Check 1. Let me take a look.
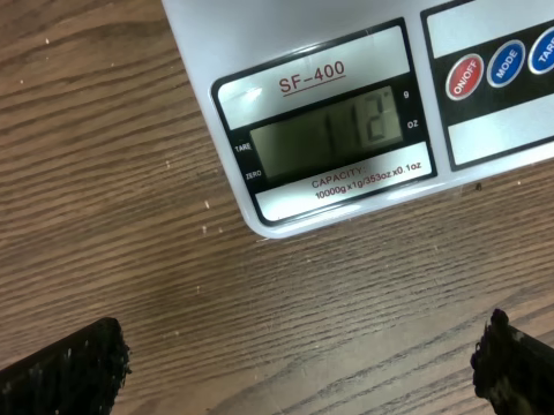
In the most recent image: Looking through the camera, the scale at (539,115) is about 0.125 m away.
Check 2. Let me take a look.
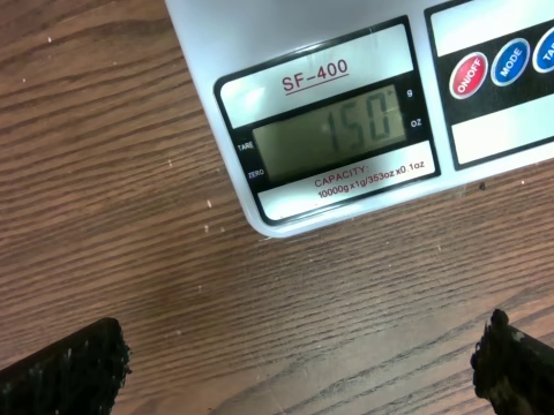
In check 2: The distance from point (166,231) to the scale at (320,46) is 0.097 m.
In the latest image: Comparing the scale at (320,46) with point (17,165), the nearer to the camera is the scale at (320,46).
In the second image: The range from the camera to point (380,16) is 0.118 m.
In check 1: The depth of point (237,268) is 0.165 m.
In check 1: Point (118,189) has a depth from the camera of 0.163 m.
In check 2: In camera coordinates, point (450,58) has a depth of 0.121 m.
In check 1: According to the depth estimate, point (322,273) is 0.162 m from the camera.
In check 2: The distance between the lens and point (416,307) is 0.160 m.
